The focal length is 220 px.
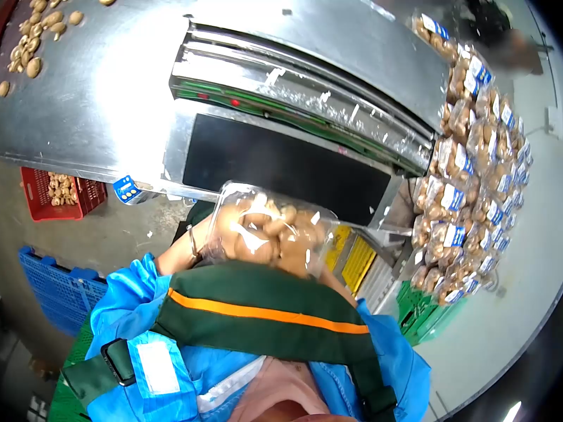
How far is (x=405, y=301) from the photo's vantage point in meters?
1.117

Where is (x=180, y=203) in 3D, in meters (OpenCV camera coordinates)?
(-0.639, -0.045, 1.268)

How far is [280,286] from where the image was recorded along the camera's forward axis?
0.227 m

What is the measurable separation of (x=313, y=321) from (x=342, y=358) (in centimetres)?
5.3

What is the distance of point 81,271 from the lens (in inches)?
48.09

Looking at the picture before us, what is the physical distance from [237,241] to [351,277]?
1.565 m

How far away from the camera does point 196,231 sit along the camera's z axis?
34.4cm

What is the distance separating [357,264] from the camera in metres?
1.579

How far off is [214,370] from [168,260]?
22.8 centimetres

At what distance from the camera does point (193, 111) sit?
11.65 inches

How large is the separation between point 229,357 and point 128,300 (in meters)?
0.194

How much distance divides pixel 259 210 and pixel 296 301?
0.424 ft

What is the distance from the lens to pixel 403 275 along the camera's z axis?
775mm

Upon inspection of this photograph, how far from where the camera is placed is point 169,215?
1.308 m

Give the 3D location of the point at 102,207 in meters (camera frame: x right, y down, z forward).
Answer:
(-1.240, -0.015, 1.124)

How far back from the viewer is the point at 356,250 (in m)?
1.623

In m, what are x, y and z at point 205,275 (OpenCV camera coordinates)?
(-0.083, 0.073, 0.222)

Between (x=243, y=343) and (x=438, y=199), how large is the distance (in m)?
0.591
